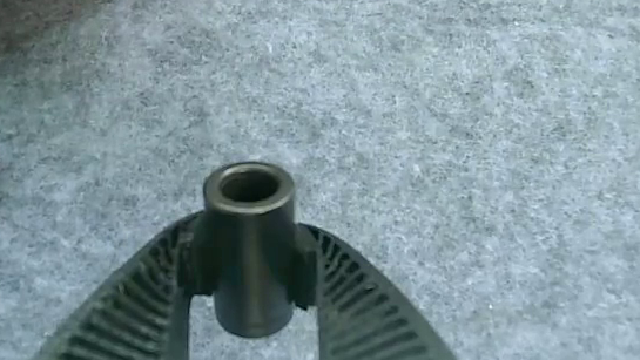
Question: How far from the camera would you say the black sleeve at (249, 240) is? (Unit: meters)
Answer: About 0.104 m

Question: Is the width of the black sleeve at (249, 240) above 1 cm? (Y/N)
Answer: Y

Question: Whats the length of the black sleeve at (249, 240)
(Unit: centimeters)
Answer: About 3.9 cm

